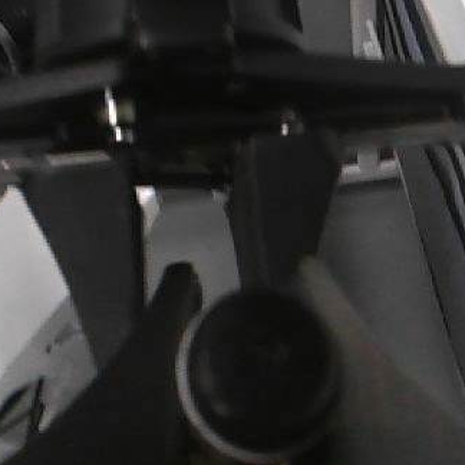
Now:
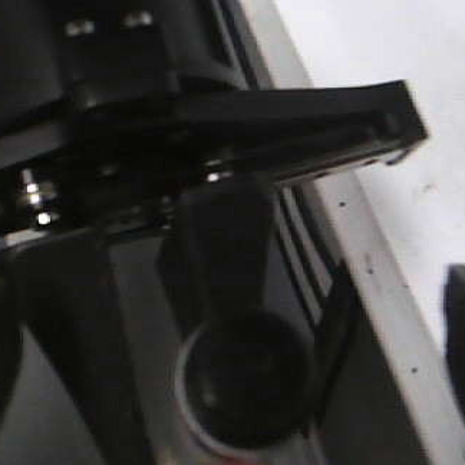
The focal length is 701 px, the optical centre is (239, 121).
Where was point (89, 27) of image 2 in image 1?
moved
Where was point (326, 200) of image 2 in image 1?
out of view
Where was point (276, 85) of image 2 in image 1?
[453, 63]
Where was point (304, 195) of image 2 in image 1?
out of view
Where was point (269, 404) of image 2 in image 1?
moved
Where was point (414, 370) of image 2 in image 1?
out of view
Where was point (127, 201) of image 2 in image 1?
moved
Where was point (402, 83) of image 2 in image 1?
moved
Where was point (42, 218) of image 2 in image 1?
moved
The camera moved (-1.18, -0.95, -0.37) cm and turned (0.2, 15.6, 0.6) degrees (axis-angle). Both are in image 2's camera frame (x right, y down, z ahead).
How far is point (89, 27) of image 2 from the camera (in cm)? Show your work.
In image 1: it moved, so can't triangulate
Depth: about 14.3 cm
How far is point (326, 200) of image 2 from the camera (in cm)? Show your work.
In image 1: out of view, so can't triangulate
Depth: about 31.9 cm
